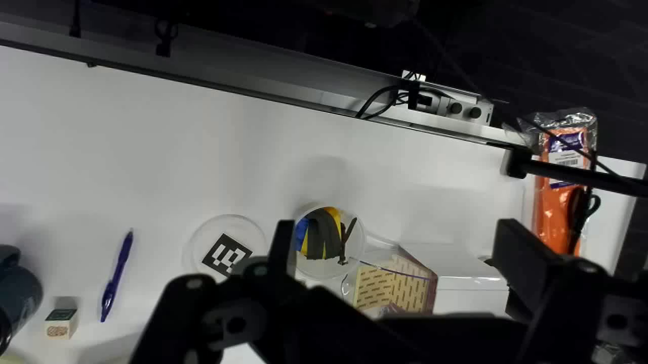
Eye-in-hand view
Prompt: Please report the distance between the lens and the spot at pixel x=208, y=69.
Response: Approx. 0.519 m

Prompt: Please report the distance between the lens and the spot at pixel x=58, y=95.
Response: Approx. 0.474 m

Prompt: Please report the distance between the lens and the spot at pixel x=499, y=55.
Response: Approx. 1.518 m

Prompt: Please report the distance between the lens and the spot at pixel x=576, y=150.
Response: Approx. 0.671 m

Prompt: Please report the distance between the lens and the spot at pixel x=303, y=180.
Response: Approx. 0.578 m

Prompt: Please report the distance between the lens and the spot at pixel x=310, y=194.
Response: Approx. 0.585 m

